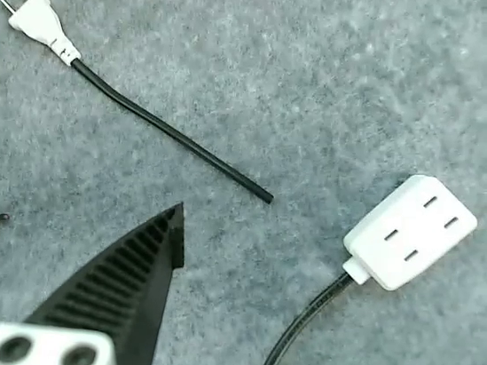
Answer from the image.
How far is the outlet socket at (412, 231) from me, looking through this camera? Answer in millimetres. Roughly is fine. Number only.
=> 173
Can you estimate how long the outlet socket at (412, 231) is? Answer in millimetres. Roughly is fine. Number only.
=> 56
